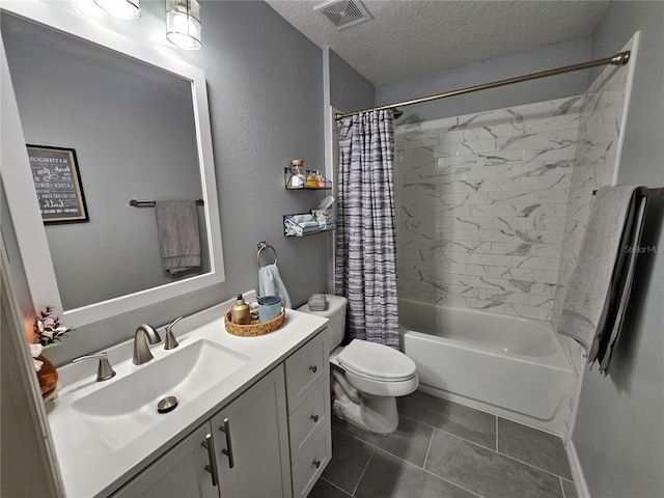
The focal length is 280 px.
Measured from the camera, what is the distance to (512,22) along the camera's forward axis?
1.72 m

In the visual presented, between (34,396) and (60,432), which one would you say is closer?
(34,396)

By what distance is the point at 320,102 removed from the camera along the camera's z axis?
78.0 inches

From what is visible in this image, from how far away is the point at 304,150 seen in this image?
6.13 feet

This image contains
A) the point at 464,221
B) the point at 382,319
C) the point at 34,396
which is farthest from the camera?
the point at 464,221

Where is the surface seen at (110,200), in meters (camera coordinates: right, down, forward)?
(-0.79, -0.17, 0.98)

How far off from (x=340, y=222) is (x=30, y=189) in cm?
165

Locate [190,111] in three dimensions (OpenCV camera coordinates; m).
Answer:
(-0.62, -0.60, 1.20)

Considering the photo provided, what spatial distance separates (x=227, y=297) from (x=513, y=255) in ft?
7.31

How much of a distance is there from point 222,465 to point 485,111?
2766 millimetres

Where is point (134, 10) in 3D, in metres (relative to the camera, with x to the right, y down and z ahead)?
(-0.65, -0.78, 0.90)

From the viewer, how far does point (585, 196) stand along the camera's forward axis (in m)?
1.70

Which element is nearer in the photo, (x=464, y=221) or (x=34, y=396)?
(x=34, y=396)

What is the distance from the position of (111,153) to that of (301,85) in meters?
1.24

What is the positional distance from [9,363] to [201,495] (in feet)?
2.24

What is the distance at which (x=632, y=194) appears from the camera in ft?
3.25

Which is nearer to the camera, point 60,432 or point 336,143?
point 60,432

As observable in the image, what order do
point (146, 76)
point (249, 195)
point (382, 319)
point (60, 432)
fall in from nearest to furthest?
1. point (60, 432)
2. point (146, 76)
3. point (249, 195)
4. point (382, 319)

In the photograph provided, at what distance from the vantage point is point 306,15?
1.59m

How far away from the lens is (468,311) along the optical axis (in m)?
2.49

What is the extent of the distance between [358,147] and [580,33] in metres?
1.64

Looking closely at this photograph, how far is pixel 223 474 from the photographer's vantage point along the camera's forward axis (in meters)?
0.86

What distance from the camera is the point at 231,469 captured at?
885 mm
